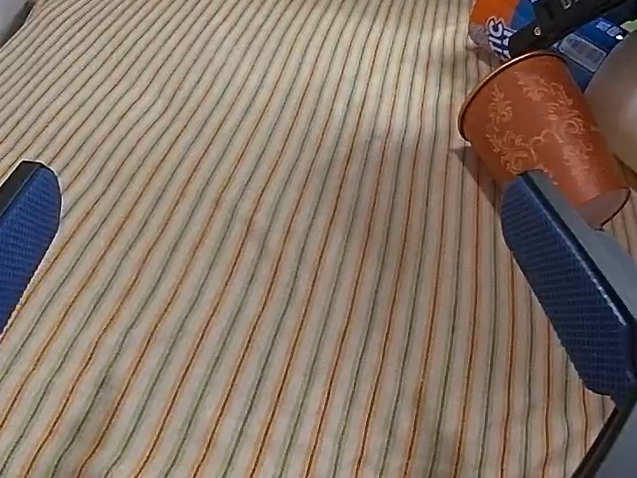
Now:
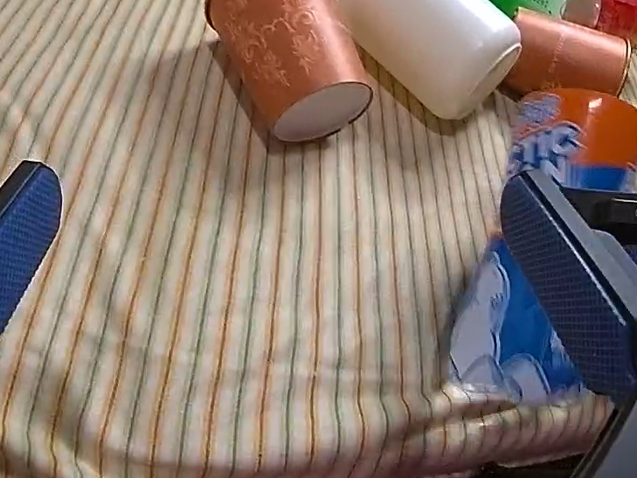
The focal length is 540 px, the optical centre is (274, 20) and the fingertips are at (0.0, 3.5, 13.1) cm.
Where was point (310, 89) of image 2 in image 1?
[583, 199]
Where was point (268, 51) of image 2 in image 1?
[538, 163]
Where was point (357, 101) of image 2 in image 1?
[614, 204]
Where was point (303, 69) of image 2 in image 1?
[575, 179]
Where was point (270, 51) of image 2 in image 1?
[540, 163]
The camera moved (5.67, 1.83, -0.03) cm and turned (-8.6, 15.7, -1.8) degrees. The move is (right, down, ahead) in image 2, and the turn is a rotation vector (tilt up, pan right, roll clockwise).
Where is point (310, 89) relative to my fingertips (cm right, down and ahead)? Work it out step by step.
Match in image 1: (583, 199)
Lens distortion: too large to triangulate
Depth ~ 23.5 cm
Right of the camera = (x - centre x) * depth / focal length = (310 - 274) * 23.5 / 540 = 1.6 cm
Down from the camera = (y - centre y) * depth / focal length = (89 - 20) * 23.5 / 540 = 3.0 cm
From the fingertips = (right, down, depth) - fingertips = (1.6, 3.0, 23.5) - (0.0, 3.5, 13.1) = (1.6, -0.5, 10.4) cm
Between the fingers? no
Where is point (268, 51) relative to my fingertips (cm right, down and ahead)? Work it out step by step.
Match in image 1: (538, 163)
Lens distortion: too large to triangulate
Depth ~ 25.0 cm
Right of the camera = (x - centre x) * depth / focal length = (268 - 274) * 25.0 / 540 = -0.3 cm
Down from the camera = (y - centre y) * depth / focal length = (51 - 20) * 25.0 / 540 = 1.4 cm
From the fingertips = (right, down, depth) - fingertips = (-0.3, 1.4, 25.0) - (0.0, 3.5, 13.1) = (-0.3, -2.1, 11.9) cm
Between the fingers? no
